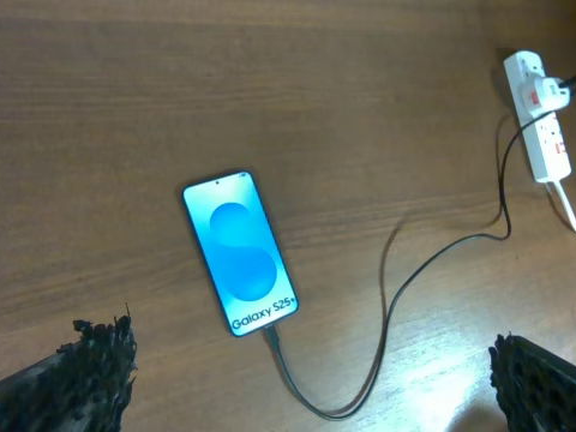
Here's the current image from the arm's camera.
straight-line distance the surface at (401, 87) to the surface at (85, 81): 37 centimetres.
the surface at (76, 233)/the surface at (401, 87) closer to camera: The surface at (76, 233).
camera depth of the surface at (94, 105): 39 centimetres.
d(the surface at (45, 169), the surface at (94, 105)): 8 centimetres.
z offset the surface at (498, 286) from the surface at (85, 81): 12 centimetres.
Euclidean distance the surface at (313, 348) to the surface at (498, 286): 29 centimetres.
